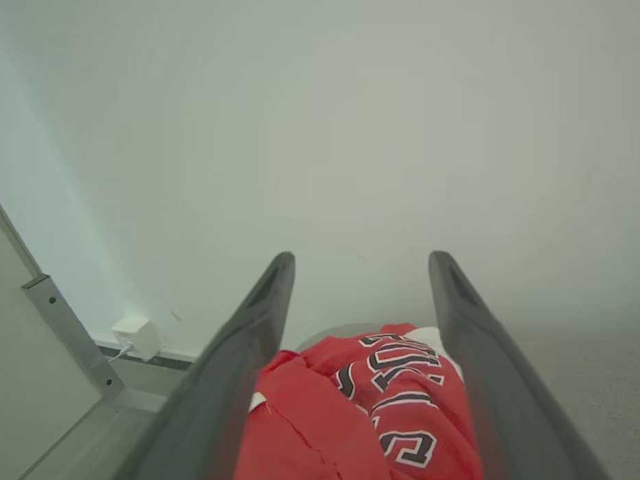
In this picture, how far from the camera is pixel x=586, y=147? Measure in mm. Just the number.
346

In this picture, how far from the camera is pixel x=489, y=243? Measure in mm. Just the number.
433

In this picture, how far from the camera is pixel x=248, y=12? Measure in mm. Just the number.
446

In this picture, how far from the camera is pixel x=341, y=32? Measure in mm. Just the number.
410

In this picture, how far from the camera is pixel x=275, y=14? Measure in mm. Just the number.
433

